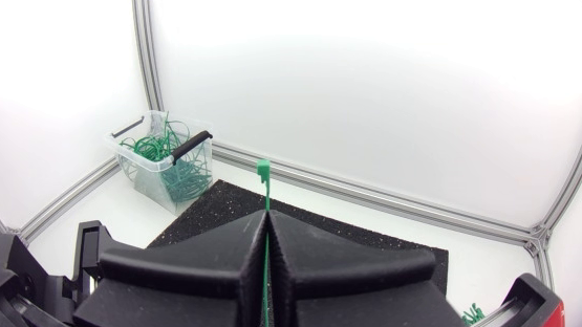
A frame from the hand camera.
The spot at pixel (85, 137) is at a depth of 20.6 in.
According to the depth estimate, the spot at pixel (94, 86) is 20.0 in from the camera.
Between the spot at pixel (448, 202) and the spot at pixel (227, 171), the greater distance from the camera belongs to the spot at pixel (227, 171).
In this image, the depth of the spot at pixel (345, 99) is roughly 19.7 in.
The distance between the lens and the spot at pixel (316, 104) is 21.1 in.
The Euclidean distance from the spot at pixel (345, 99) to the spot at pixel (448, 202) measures 14.8 in.
